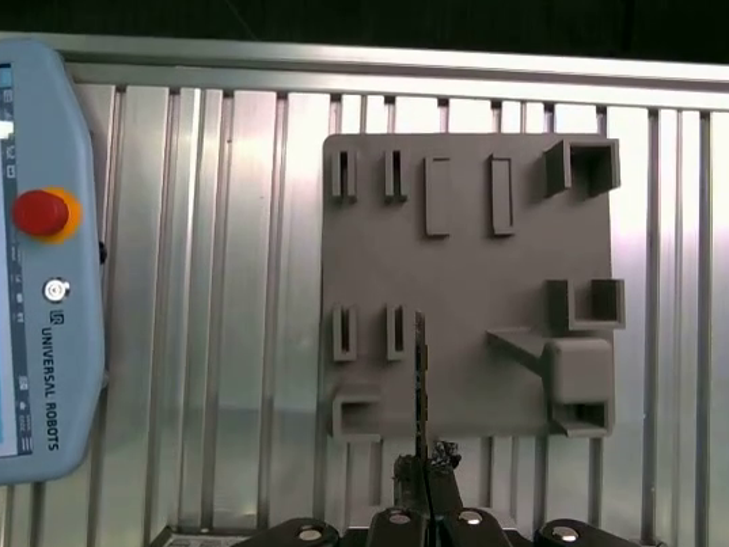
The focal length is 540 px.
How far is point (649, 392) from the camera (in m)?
0.39
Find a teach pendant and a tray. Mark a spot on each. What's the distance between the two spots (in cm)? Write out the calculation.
Teach pendant: pixel (16, 261), depth ~ 34.9 cm
Tray: pixel (497, 289), depth ~ 38.3 cm
Gap across the image ~ 32.2 cm
Depth gap = 38.3 - 34.9 = 3.4 cm
Straight-line distance = sqrt(gap across the image**2 + depth gap**2) = sqrt(32.2**2 + 3.4**2) = 32.4 cm
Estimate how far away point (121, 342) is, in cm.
38.2
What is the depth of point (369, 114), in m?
0.39
